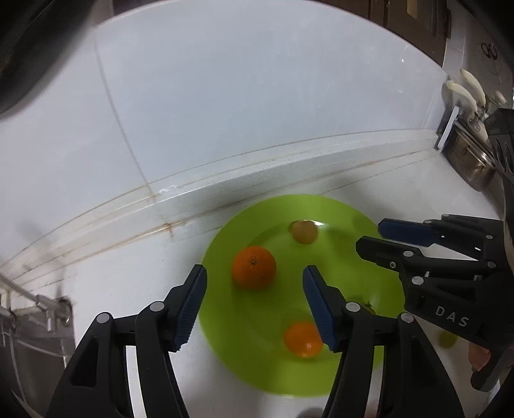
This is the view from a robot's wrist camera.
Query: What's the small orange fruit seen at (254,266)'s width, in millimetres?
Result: Roughly 40 millimetres
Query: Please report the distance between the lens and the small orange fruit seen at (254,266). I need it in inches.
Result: Roughly 6.6 inches
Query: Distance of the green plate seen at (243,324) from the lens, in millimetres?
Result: Roughly 160 millimetres
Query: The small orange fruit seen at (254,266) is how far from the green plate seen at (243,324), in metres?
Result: Roughly 0.055 metres
